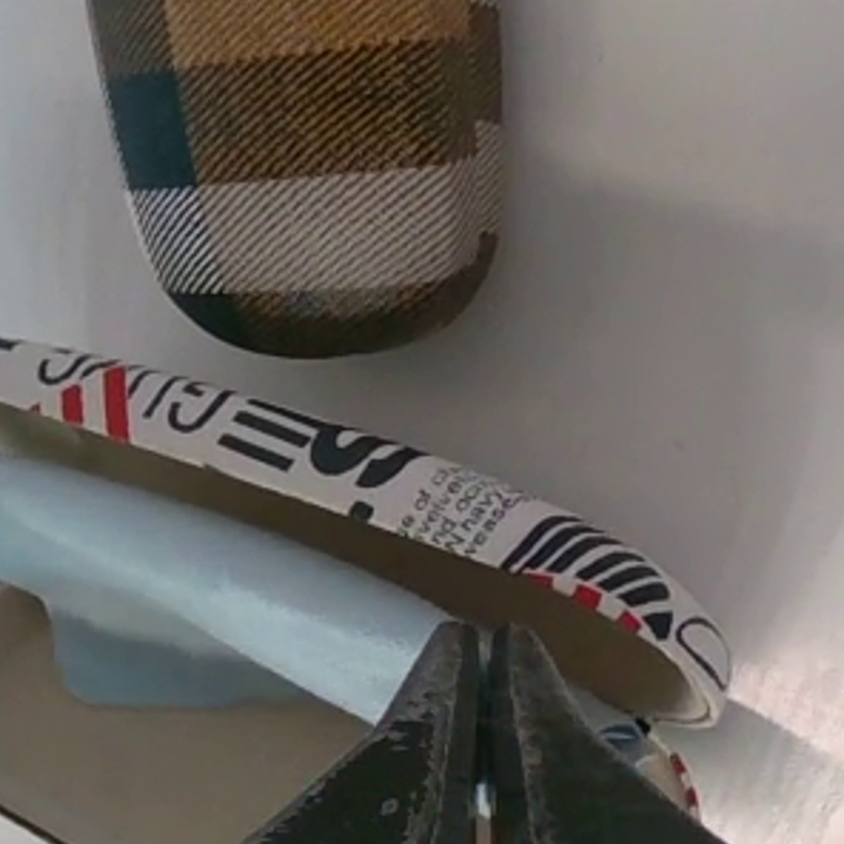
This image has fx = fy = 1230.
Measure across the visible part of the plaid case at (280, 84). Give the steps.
Actual size ≈ 6.0 cm
Endpoints: (107, 91), (500, 77)
Size in pixels = √((500 - 107)² + (91 - 77)²) = 393 px
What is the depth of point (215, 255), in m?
0.186
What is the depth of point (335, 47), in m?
0.166
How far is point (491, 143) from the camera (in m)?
0.180
